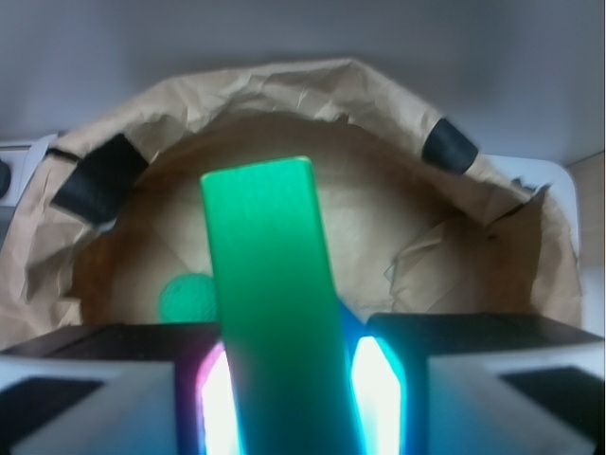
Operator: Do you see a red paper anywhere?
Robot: nope
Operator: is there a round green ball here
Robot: yep
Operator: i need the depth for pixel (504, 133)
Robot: 7.4 inches
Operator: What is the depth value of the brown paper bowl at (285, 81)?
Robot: 5.1 inches
